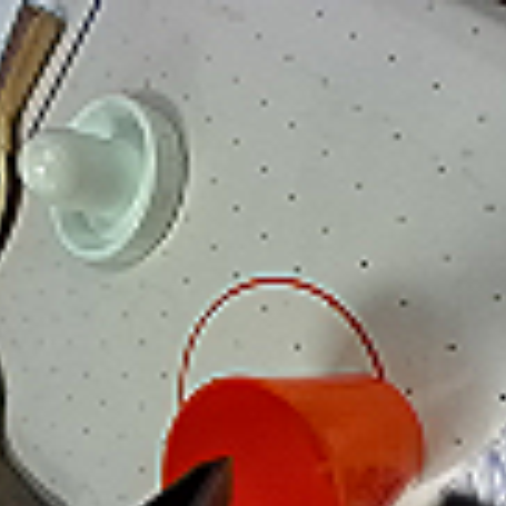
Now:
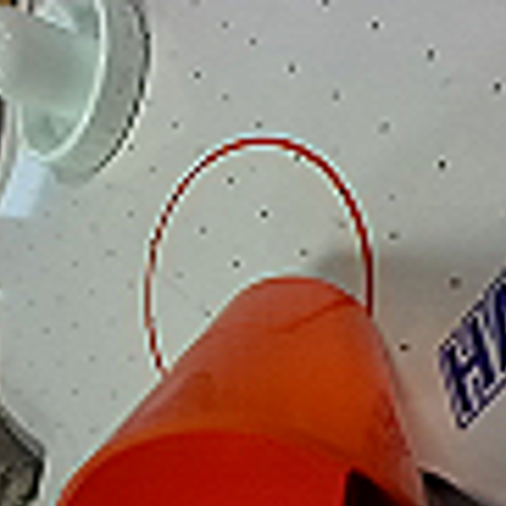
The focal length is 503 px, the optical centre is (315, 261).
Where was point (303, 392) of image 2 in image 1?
out of view
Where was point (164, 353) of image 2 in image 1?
hidden
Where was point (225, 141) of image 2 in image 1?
[261, 274]
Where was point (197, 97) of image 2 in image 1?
[236, 228]
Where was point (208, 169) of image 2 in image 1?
[243, 295]
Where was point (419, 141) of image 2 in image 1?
[433, 323]
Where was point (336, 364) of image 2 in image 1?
out of view
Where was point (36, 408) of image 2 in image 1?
[58, 468]
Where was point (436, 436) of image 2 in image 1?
out of view
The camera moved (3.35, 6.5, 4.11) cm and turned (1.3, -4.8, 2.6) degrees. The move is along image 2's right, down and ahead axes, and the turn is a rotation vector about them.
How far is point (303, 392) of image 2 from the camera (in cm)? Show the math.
Same point in image 1: out of view, so can't triangulate
Estimated depth ≈ 9.5 cm
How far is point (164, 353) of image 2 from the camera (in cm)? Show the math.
Same point in image 1: hidden, so can't triangulate
Estimated depth ≈ 23.3 cm
